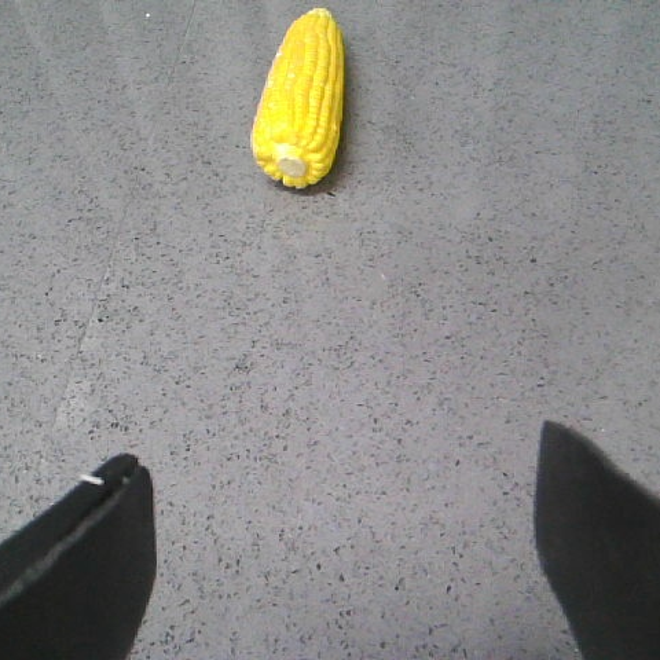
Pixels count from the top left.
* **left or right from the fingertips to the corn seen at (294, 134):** left
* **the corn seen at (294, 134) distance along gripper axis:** 30.1 centimetres
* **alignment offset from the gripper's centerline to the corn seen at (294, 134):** left 2.8 centimetres; up 3.1 centimetres
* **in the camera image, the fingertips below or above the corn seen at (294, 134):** below
